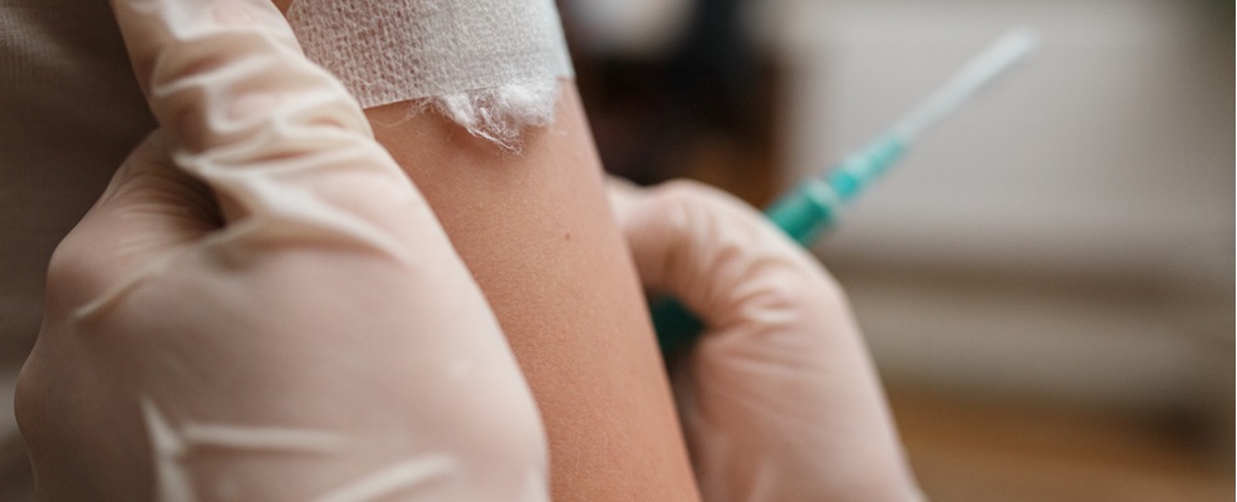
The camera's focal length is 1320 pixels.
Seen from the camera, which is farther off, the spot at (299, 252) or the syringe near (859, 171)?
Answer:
The syringe near (859, 171), I'd say.
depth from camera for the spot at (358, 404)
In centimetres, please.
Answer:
Roughly 18.1 centimetres from the viewpoint.
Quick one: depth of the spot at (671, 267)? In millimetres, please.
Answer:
The camera is 268 millimetres from the spot at (671, 267).
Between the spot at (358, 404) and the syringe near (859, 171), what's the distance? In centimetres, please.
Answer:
Straight line: 14.1 centimetres.
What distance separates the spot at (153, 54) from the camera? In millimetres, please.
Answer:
193 millimetres, roughly.
